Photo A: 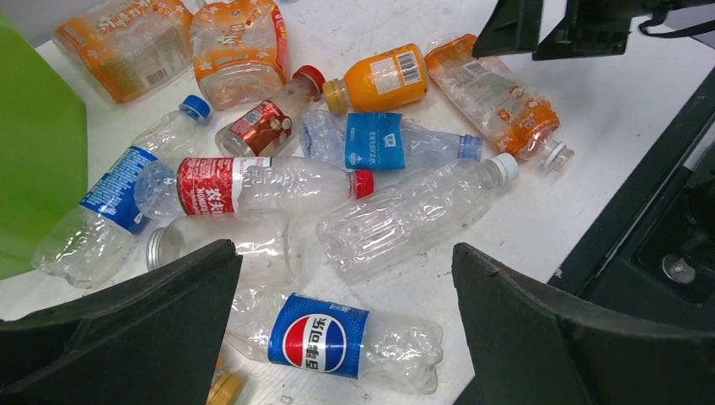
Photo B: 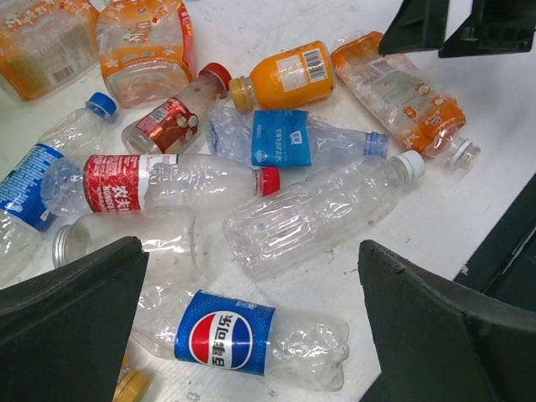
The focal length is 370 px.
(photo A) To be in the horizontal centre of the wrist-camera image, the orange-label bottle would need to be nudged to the left.
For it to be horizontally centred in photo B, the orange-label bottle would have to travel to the left.
